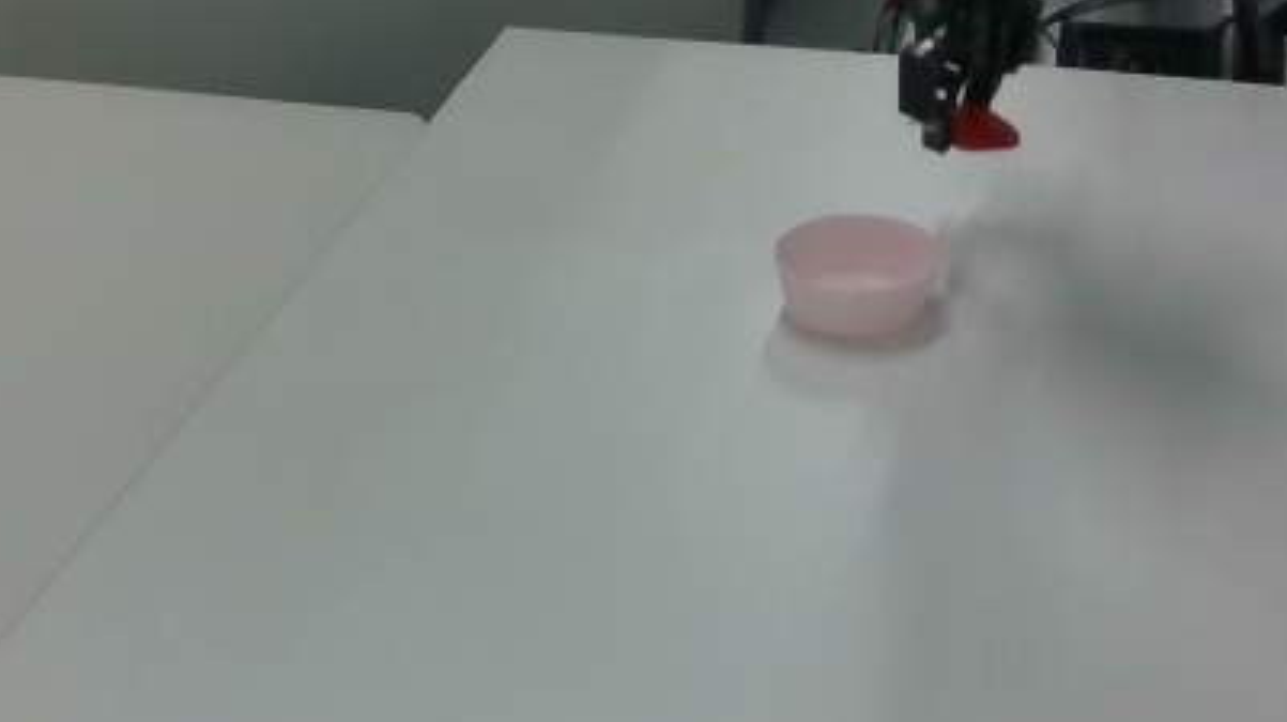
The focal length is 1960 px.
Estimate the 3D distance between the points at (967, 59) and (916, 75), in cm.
4.2
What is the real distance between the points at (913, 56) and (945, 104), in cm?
5.9
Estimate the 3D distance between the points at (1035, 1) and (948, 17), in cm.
10.0
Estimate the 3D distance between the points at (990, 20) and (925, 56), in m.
0.066
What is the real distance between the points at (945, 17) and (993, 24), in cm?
4.9
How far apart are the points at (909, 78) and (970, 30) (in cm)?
5.3
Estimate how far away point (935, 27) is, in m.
1.417
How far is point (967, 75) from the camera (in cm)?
143.6
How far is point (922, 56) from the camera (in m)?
1.407
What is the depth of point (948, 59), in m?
1.435
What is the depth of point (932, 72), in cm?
141.2
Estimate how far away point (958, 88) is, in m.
1.441
